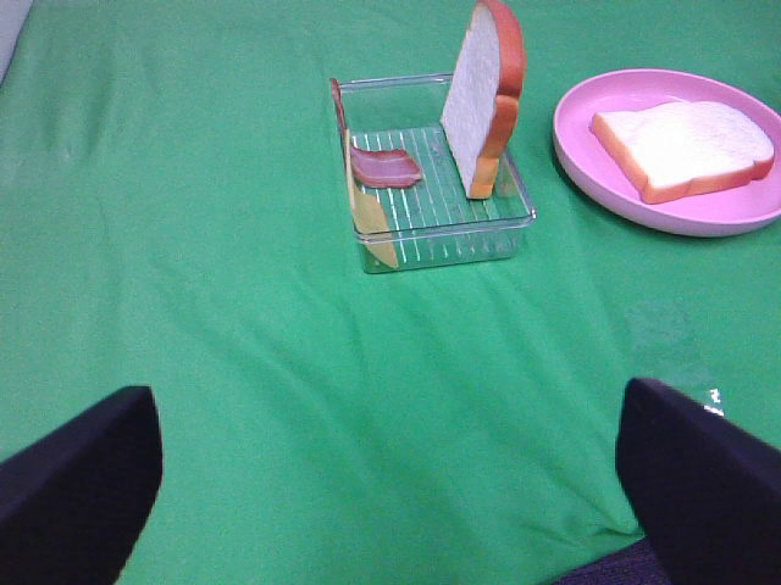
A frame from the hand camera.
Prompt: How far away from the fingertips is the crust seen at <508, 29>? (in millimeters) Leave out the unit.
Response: 381

